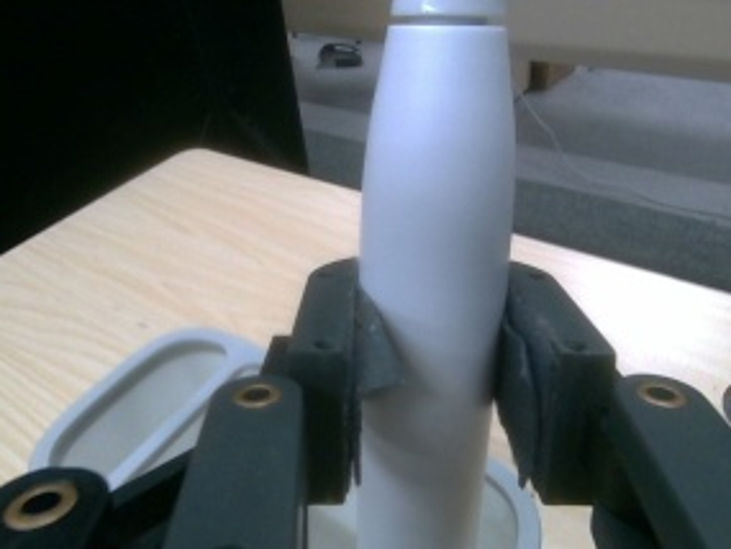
Input: Are the camera and the white electric toothbrush located at 434,278 separated by more than 1 inch?
Output: Yes.
Input: Of point 137,321 and point 32,109, which lies nearer to the camera? Tell me briefly.
Output: Point 137,321, it seems.
Input: At what distance from the camera does point 280,80 appear? Use inches. No need to be exact. Tell me briefly.
Output: Estimated at 47 inches.
